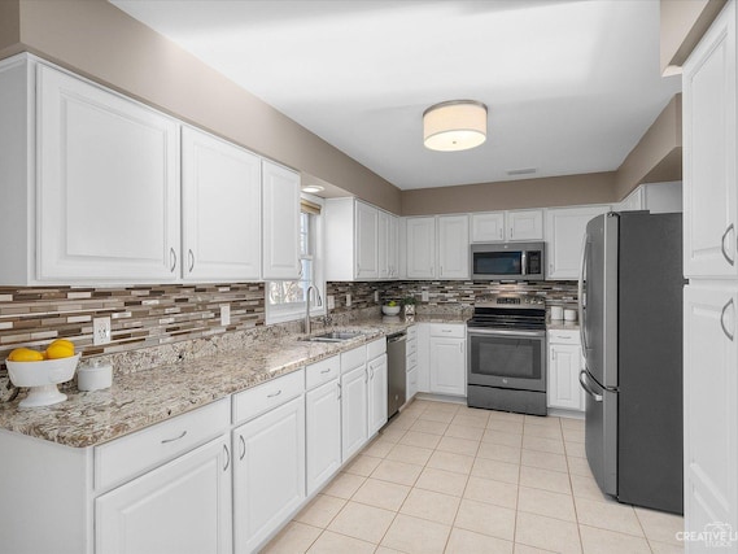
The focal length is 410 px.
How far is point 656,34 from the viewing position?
1.85m

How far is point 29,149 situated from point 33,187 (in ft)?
0.41

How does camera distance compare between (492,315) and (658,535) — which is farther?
(492,315)

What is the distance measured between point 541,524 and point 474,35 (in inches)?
101

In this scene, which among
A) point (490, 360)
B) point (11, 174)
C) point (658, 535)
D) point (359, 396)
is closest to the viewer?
point (11, 174)

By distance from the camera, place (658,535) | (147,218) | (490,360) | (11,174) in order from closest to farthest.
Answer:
(11,174), (147,218), (658,535), (490,360)

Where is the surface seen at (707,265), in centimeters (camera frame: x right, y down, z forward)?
(100, -3, 124)

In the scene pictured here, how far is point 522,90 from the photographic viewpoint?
2.41m

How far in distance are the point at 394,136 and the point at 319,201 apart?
1.02 metres

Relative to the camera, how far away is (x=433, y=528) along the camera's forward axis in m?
2.28

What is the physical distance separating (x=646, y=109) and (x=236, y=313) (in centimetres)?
299

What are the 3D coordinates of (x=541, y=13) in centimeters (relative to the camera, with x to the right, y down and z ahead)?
(71, -108, 171)

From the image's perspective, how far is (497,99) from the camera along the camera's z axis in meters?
2.54

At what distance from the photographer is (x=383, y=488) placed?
2704 millimetres

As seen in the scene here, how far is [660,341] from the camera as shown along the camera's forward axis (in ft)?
8.10

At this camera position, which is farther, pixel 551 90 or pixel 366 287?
pixel 366 287

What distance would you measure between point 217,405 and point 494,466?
87.0 inches

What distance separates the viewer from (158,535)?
56.2 inches

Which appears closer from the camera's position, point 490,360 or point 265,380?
point 265,380

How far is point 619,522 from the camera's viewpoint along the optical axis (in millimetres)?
2383

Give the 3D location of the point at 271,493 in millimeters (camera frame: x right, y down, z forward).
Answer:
(-488, 1083, 2051)

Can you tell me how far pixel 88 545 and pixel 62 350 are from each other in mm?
649

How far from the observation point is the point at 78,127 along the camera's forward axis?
4.88 feet
